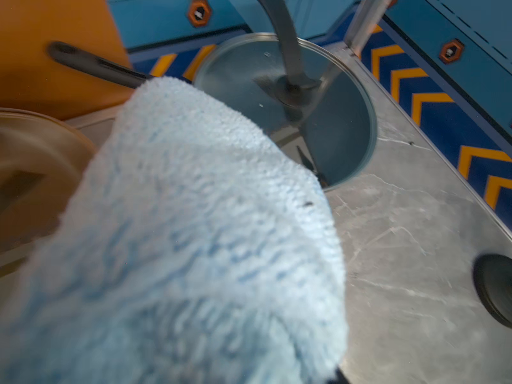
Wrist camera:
The sideways correction needed to align the end effector with the black pan handle @ <68, 55> is 0.250 metres left.
The depth of the black pan handle @ <68, 55> is 0.281 metres.
In this camera frame, the fingers aim at the black pan handle @ <68, 55> once they move up.
